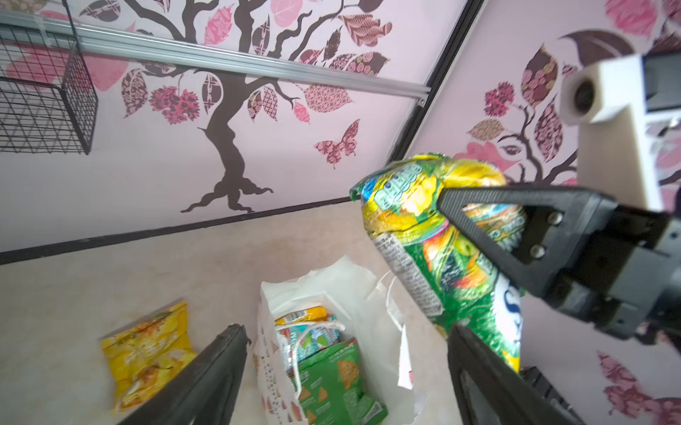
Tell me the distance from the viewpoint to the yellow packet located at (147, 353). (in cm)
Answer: About 42.2 centimeters
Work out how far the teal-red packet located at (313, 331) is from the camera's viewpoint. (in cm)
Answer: About 46.0 centimeters
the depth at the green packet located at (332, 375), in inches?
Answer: About 15.8 inches
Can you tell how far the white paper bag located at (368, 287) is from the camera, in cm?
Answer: About 40.2 centimeters
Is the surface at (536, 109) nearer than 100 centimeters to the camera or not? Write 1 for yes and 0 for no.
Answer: 1
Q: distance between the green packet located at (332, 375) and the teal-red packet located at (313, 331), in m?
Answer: About 0.081 meters
